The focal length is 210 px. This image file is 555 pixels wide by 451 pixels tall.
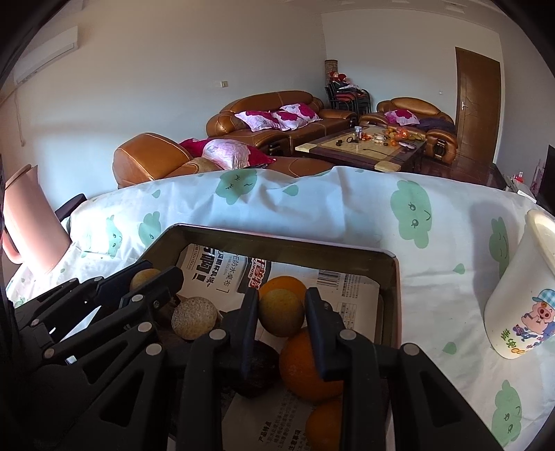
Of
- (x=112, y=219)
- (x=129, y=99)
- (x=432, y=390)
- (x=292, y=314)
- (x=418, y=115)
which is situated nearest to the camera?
(x=432, y=390)

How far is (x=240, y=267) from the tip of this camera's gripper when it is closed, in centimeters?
7.3

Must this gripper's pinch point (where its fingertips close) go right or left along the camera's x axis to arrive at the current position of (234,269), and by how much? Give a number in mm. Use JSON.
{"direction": "left", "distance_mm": 43}

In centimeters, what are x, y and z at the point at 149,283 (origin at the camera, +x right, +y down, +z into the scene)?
(-7.9, 2.7, 10.9)

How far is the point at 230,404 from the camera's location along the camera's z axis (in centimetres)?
10.5

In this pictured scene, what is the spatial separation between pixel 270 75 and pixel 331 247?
3.418m

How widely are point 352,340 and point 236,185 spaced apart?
0.182 m

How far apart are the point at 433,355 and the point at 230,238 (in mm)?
190

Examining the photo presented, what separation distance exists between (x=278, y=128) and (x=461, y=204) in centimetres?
229.7

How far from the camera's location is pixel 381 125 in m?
2.528

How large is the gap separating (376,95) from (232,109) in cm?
274.1

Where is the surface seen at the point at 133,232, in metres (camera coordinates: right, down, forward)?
(-0.193, -0.008, 0.232)

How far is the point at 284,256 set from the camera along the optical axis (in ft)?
0.570

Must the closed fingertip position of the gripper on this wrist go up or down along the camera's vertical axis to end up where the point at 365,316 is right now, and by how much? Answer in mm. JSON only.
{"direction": "down", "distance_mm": 22}

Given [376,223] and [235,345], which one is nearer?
[235,345]

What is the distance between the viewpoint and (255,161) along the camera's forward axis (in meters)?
1.316

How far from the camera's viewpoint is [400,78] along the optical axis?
250.0cm

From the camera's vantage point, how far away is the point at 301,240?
0.506 ft

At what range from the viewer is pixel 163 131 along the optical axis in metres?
1.875

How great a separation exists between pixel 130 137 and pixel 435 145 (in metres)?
3.710

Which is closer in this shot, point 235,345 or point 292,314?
point 235,345

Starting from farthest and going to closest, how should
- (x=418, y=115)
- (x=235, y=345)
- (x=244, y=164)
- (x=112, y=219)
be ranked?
1. (x=418, y=115)
2. (x=244, y=164)
3. (x=112, y=219)
4. (x=235, y=345)

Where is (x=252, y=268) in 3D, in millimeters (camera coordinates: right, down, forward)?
(-25, 26, 188)

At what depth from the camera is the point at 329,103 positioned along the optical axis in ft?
11.436

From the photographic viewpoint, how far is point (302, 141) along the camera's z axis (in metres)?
2.155

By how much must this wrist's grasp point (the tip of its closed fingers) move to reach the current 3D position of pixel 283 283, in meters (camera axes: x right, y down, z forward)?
(0.001, -0.009, 0.000)

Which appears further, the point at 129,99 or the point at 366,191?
the point at 129,99
